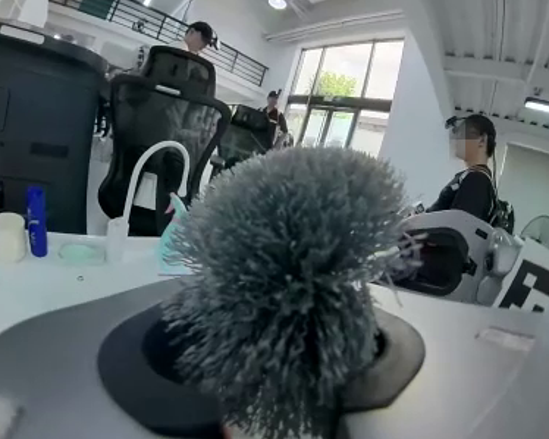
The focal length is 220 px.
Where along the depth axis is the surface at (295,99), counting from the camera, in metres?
5.304 metres
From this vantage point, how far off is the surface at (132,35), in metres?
3.093 metres
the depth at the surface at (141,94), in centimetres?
65.1 centimetres
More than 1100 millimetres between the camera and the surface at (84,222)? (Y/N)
N
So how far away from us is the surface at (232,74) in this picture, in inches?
198.1 inches
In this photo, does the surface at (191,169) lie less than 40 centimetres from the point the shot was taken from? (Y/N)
N
